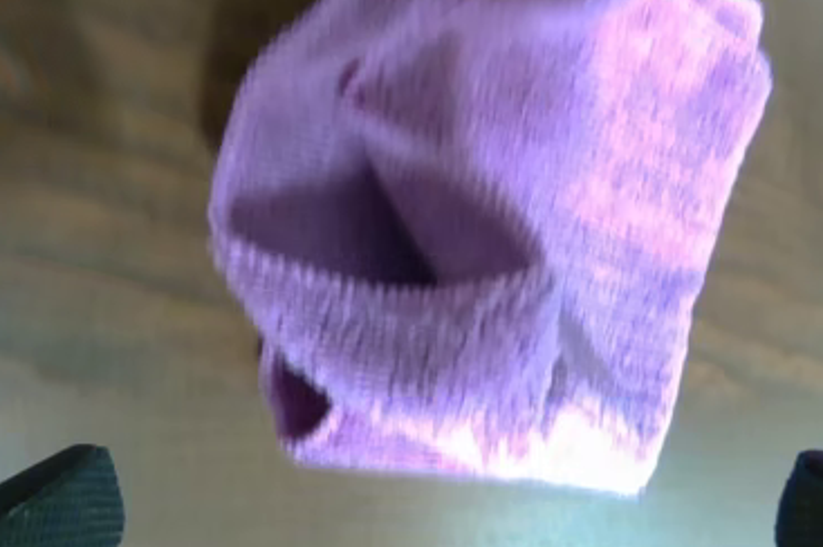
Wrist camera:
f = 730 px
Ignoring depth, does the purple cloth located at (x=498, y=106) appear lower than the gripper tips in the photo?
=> No.
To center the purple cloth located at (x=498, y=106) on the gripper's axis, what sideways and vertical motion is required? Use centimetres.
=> Move the gripper 1.2cm to the right and 2.9cm up.
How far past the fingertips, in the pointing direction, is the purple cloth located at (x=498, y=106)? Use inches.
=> Looks like 2.9in.
